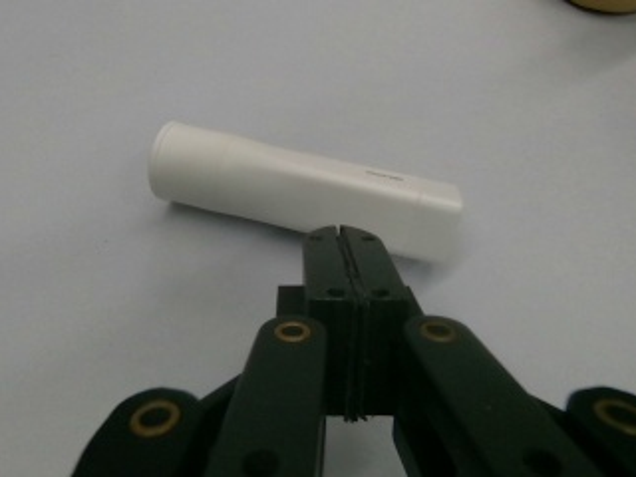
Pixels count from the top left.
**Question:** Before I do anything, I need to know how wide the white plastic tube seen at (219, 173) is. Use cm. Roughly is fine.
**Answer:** About 2 cm across.

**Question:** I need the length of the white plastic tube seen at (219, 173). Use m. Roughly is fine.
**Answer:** around 0.09 m

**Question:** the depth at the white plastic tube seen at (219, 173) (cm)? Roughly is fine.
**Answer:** I'd say 13 cm.

